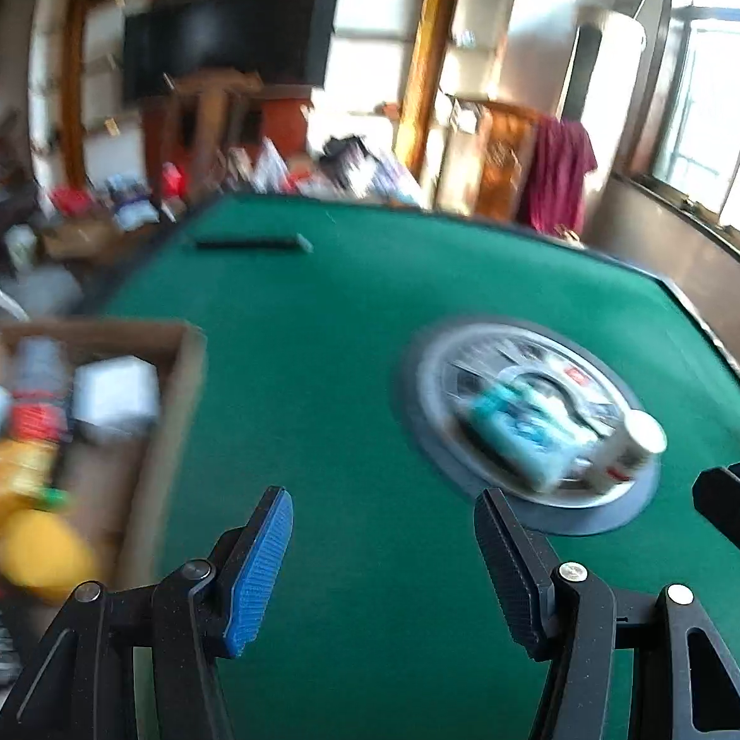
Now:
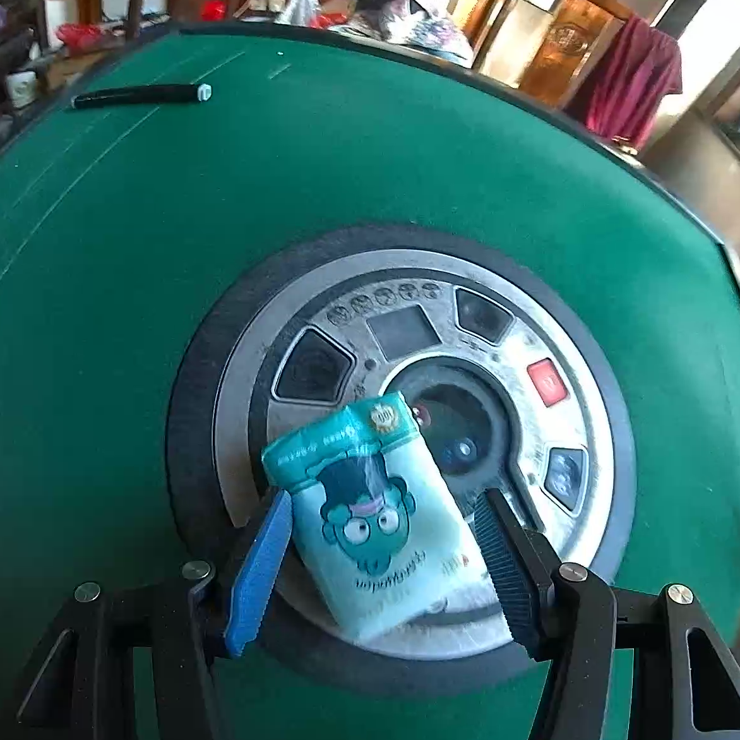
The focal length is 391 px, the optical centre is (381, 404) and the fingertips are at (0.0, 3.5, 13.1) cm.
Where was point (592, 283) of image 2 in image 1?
[582, 324]
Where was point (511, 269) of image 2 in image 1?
[534, 327]
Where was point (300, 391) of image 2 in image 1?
[461, 391]
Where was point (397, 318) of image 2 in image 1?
[489, 354]
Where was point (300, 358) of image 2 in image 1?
[451, 377]
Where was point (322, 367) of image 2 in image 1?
[465, 380]
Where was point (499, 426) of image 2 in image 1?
[562, 396]
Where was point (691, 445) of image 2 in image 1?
[676, 396]
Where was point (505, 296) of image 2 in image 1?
[538, 340]
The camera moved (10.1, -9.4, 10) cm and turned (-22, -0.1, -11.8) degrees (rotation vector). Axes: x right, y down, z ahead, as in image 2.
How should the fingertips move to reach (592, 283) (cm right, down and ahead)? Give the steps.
In image 1: (582, 324)
Lens distortion: too large to triangulate
Depth ≈ 22.8 cm
Right of the camera ≈ 14.4 cm
Down from the camera ≈ -8.2 cm
From the fingertips = (right, down, depth) - fingertips = (14.4, -8.2, 22.8) - (0.0, 3.5, 13.1) = (14.4, -11.7, 9.7) cm
Would the fingertips close on that exact spot? no
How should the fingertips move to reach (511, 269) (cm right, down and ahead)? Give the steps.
In image 1: (534, 327)
Lens distortion: too large to triangulate
Depth ≈ 20.9 cm
Right of the camera ≈ 7.6 cm
Down from the camera ≈ -7.9 cm
From the fingertips = (right, down, depth) - fingertips = (7.6, -7.9, 20.9) - (0.0, 3.5, 13.1) = (7.6, -11.4, 7.8) cm
Would the fingertips close on that exact spot? no
